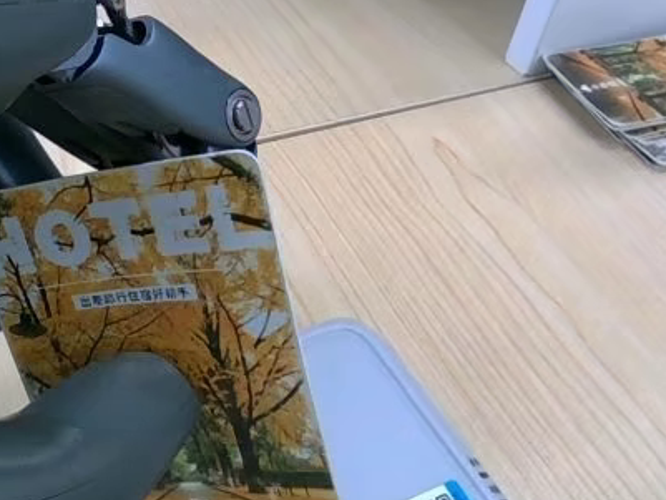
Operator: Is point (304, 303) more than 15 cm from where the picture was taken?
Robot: Yes.
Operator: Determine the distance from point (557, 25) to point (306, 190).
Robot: They're about 14.5 cm apart.
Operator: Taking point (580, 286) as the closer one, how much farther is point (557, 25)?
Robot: Close to 7.2 cm.
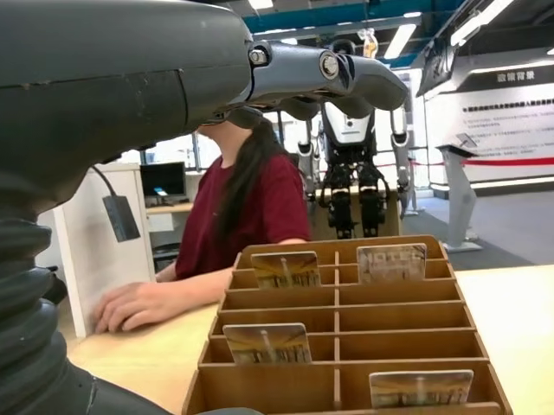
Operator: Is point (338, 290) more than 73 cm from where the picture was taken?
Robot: No.
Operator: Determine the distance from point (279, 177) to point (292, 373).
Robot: They're about 61.1 cm apart.
